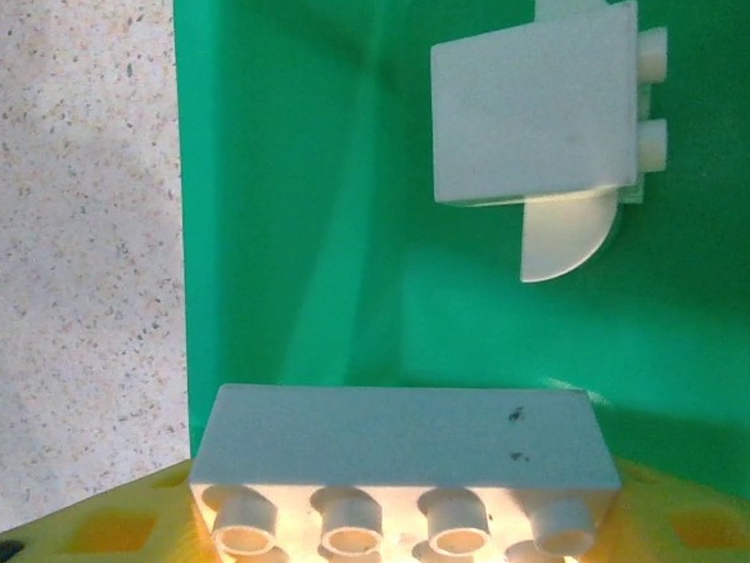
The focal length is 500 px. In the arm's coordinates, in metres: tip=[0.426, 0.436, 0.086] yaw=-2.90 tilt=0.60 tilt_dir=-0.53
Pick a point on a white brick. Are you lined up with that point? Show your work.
White brick: pixel (398, 481)
Spot straight below the gripper: (407, 486)
Gap right in the image: about 0.007 m
Gap up in the image: about 0.009 m
Image right, in the arm's axes = (cos(yaw), sin(yaw)) = (cos(-2.90), sin(-2.90)) = (-0.971, -0.239)
Image up, in the arm's axes = (-sin(yaw), cos(yaw)) = (0.239, -0.971)
Move = gap right * image right + gap up * image up = 0.007 * (-0.971, -0.239) + 0.009 * (0.239, -0.971) = (-0.005, -0.010) m
Target = tip + move = (0.426, 0.436) + (-0.005, -0.010) = (0.421, 0.426) m
Length of the move = sqrt((-0.005)^2 + (-0.010)^2) = 0.011 m
Lined up (within 0.02 m)? 0.011 < 0.02, so yes
